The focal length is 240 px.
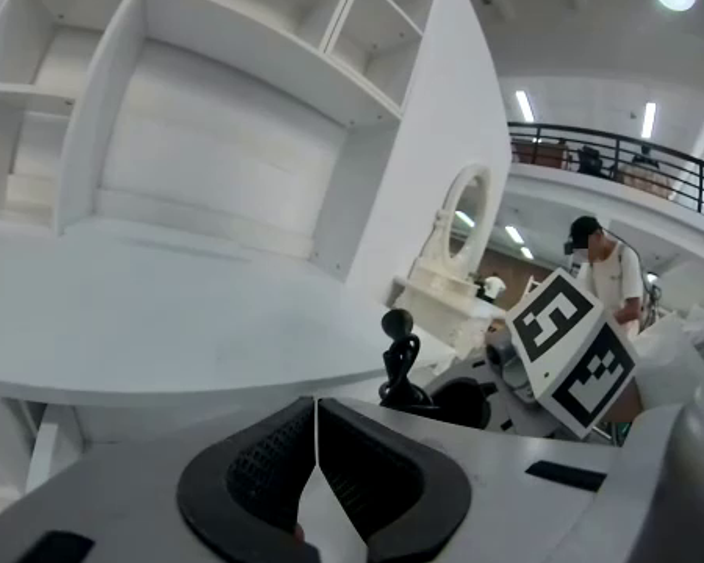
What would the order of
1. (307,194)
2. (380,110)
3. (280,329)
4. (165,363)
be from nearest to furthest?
1. (165,363)
2. (280,329)
3. (380,110)
4. (307,194)

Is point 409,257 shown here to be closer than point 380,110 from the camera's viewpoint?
No

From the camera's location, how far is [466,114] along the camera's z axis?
47.98 inches

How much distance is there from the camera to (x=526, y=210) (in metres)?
3.858

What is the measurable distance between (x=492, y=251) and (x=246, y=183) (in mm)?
5837

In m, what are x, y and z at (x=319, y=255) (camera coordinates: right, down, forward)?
(-0.109, -0.089, 0.805)

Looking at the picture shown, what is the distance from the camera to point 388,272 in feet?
4.024

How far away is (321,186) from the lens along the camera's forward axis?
2.637ft

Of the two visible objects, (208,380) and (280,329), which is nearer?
(208,380)

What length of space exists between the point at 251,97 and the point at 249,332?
0.686 m

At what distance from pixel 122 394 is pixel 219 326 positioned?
13.6cm

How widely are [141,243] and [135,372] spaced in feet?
1.256

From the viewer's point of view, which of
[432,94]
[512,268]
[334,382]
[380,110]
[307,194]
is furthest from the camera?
[512,268]

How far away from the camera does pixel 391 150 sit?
0.638 metres

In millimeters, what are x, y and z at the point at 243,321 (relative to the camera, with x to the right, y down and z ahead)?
(-131, 49, 266)

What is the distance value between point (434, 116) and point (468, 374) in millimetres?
1256

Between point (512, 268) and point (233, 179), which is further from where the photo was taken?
point (512, 268)

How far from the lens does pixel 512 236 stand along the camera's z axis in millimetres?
4619

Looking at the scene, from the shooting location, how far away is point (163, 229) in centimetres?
50.2

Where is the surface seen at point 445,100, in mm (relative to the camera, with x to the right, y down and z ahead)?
(515, -930, 1053)

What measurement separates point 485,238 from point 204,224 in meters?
2.012

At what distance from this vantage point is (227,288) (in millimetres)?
342

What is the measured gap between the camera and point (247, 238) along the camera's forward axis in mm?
687
